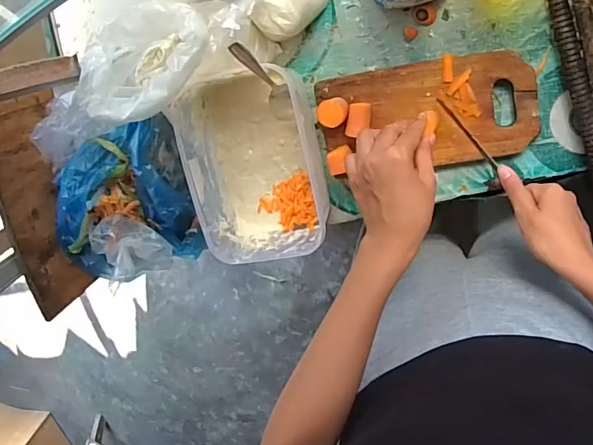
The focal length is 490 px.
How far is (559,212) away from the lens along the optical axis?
1.325 ft

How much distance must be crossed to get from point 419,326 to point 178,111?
323 millimetres

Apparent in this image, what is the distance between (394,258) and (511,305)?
0.444 feet

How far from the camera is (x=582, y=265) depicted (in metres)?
0.374

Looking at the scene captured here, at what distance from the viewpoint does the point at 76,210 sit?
1.859ft

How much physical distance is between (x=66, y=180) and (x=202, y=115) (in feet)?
0.631

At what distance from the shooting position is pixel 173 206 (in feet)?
1.812

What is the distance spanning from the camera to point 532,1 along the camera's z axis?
1.382ft

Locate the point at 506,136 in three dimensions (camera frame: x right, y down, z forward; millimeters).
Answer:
(218, -90, 468)

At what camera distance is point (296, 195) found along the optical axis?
55.0 cm

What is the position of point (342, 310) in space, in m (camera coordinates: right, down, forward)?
(0.038, 0.075, 0.413)

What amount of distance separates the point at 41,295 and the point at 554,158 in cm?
63.2

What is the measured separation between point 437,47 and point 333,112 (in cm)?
13.0

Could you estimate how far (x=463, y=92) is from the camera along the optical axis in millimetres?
463

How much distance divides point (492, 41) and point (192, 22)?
0.303 meters

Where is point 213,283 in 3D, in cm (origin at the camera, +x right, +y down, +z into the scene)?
(-28.1, 20.3, 160.7)

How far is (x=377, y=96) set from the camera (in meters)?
0.490

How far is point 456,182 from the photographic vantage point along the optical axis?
20.31 inches
